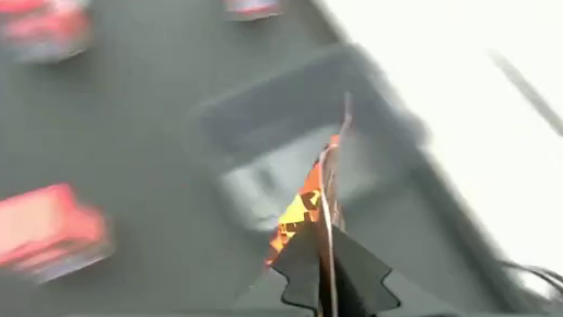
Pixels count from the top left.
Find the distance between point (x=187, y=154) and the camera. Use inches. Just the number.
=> 16
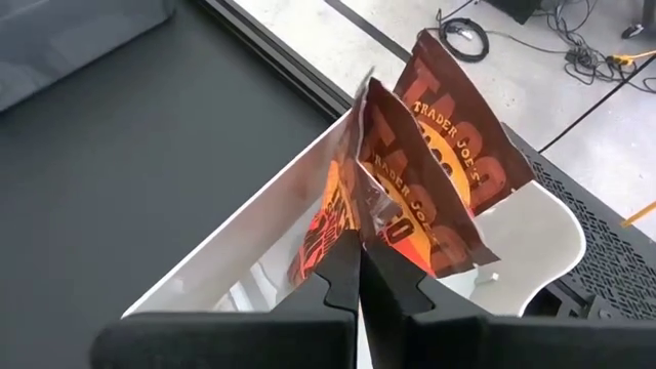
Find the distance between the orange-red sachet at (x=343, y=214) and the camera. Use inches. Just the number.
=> 5
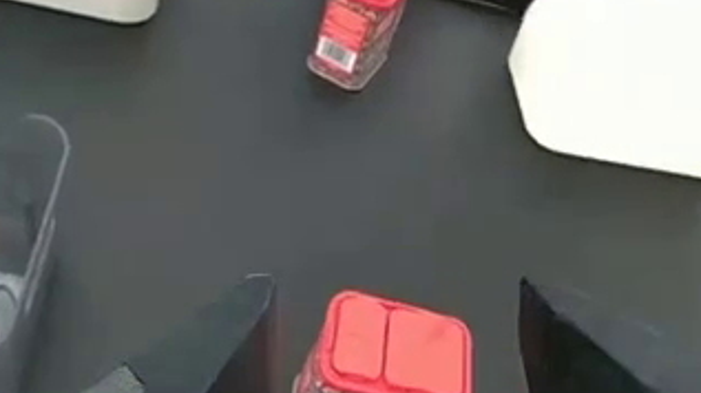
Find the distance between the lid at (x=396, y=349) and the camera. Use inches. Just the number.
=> 12
